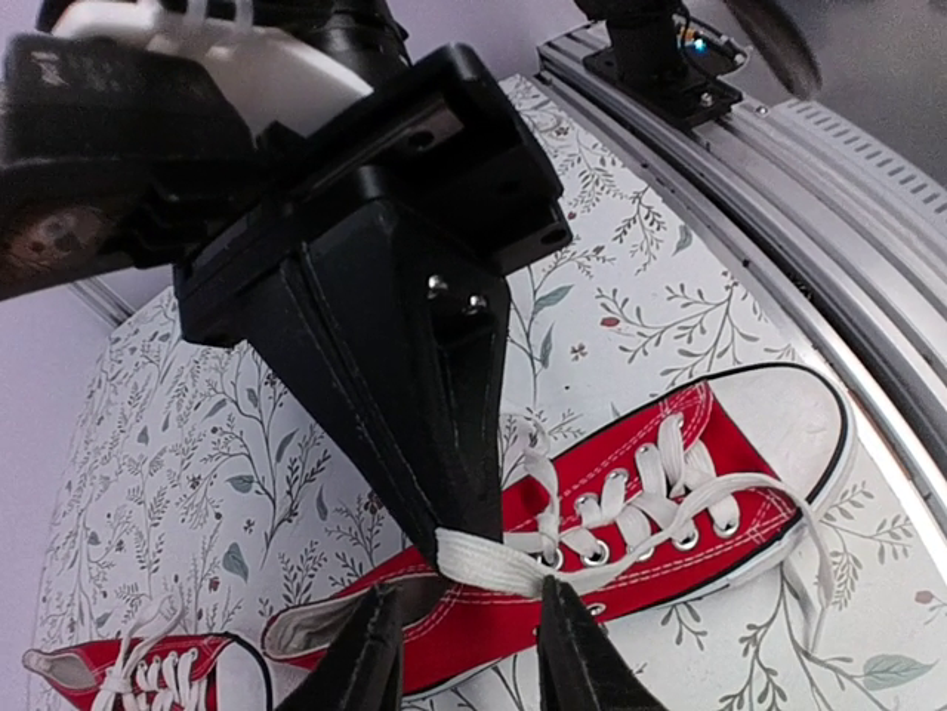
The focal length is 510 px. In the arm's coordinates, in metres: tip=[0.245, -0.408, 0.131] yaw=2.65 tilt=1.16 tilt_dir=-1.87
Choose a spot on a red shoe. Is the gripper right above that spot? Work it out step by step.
Red shoe: at (682, 499)
Where the gripper would land: (595, 643)
Gap right in the image ≈ 0.045 m
Gap up in the image ≈ 0.040 m
Image right, in the arm's axes = (cos(yaw), sin(yaw)) = (cos(2.65), sin(2.65)) = (-0.882, 0.472)
Image up, in the arm's axes = (-sin(yaw), cos(yaw)) = (-0.472, -0.882)
Move = gap right × image right + gap up × image up = 0.045 × (-0.882, 0.472) + 0.040 × (-0.472, -0.882) = (-0.059, -0.014) m
New position = tip + move = (0.245, -0.408) + (-0.059, -0.014) = (0.186, -0.422) m
Length of the move = √((-0.059)² + (-0.014)²) = 0.061 m
Lined up (within 0.02 m)? 0.061 ≥ 0.02, so no
